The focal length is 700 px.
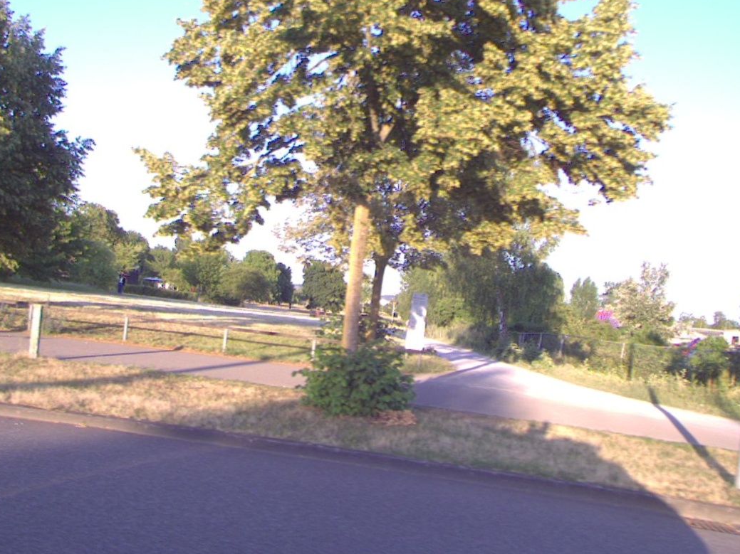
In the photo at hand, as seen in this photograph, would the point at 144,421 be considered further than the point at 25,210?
No

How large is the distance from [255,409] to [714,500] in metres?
5.71

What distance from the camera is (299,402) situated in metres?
10.3

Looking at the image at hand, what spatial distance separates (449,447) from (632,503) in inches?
85.2

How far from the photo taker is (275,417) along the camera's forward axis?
9.21 m

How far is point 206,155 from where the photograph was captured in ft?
33.2

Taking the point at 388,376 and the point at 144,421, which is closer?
the point at 144,421

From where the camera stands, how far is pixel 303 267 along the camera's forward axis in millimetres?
19561

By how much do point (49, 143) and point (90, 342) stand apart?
5.32 metres

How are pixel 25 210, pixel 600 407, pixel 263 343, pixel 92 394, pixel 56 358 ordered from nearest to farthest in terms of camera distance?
1. pixel 92 394
2. pixel 56 358
3. pixel 600 407
4. pixel 25 210
5. pixel 263 343

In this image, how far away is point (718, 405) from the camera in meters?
18.8

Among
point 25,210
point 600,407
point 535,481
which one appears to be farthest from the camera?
point 25,210

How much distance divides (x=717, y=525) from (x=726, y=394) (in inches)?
579

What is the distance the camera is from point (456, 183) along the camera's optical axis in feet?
29.9

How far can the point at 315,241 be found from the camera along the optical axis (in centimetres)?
1985

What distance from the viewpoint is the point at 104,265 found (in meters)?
63.6

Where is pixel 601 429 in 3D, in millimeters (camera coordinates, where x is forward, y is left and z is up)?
(12558, -4120, -2622)

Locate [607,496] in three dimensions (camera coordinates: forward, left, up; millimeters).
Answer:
(7404, -2503, -2243)

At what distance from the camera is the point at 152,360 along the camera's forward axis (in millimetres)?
14183

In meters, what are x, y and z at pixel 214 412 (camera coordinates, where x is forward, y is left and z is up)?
(9.00, 2.04, -1.71)

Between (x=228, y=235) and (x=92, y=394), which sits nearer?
(x=92, y=394)

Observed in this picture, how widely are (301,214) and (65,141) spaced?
6.40 m

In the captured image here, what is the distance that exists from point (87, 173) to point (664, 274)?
71.6 metres
